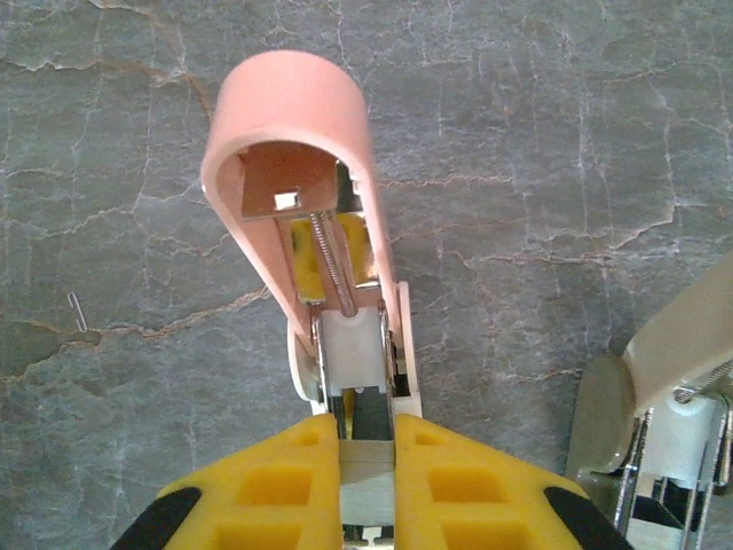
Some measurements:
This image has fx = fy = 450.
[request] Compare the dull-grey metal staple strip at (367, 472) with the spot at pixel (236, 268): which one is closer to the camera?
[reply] The dull-grey metal staple strip at (367, 472)
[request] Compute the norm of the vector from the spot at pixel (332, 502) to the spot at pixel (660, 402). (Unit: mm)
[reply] 72 mm
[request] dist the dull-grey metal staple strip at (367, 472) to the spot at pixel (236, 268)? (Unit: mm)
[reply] 65 mm
